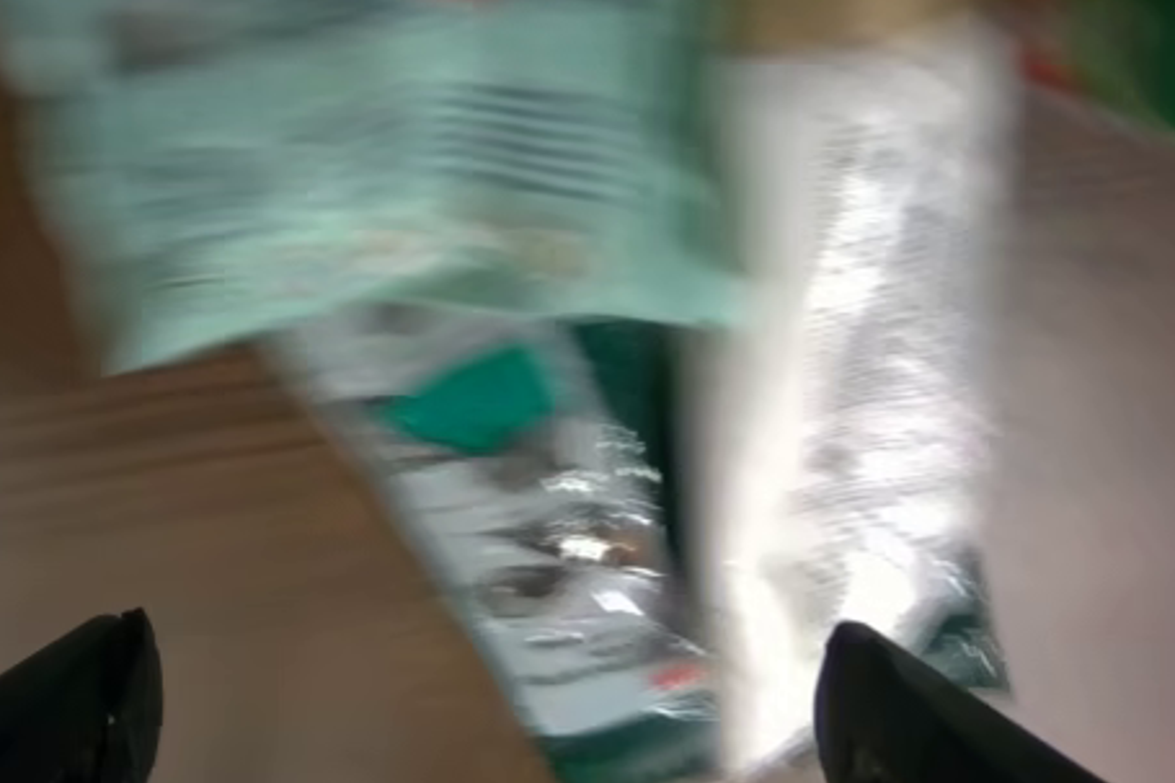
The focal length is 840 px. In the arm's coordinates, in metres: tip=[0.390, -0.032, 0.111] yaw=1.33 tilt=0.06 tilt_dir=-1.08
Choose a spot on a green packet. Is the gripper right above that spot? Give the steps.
Green packet: at (355, 91)
Where the gripper would land: (486, 315)
Offset right in the image ≈ -0.023 m
Offset up in the image ≈ 0.051 m
Image right, in the arm's axes = (cos(yaw), sin(yaw)) = (cos(1.33), sin(1.33)) = (0.238, 0.971)
Image up, in the arm's axes = (-sin(yaw), cos(yaw)) = (-0.971, 0.238)
Move = offset right * image right + offset up * image up = -0.023 * (0.238, 0.971) + 0.051 * (-0.971, 0.238) = (-0.055, -0.010) m
Goal = tip + move = (0.390, -0.032) + (-0.055, -0.010) = (0.335, -0.042) m
Length of the move = sqrt((-0.055)^2 + (-0.010)^2) = 0.056 m
Lined up (within 0.02 m)? 0.056 >= 0.02, so no
